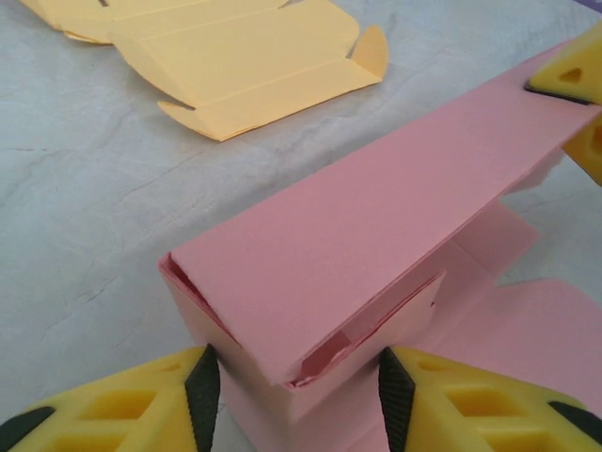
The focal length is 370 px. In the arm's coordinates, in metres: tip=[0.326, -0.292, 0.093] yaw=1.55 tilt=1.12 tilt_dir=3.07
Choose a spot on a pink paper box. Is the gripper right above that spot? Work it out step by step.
Pink paper box: pixel (386, 250)
Where the gripper would land: (298, 367)
Gap right in the picture ≈ 0.013 m
Gap up in the picture ≈ 0.012 m
Picture right, in the arm's axes = (cos(yaw), sin(yaw)) = (cos(1.55), sin(1.55)) = (0.021, 1.000)
Picture up, in the arm's axes = (-sin(yaw), cos(yaw)) = (-1.000, 0.021)
Move = gap right × picture right + gap up × picture up = 0.013 × (0.021, 1.000) + 0.012 × (-1.000, 0.021) = (-0.012, 0.013) m
New position = tip + move = (0.326, -0.292) + (-0.012, 0.013) = (0.314, -0.279) m
Distance to move = √((-0.012)² + 0.013²) = 0.018 m
Lined up (within 0.02 m)? 0.018 < 0.02, so yes
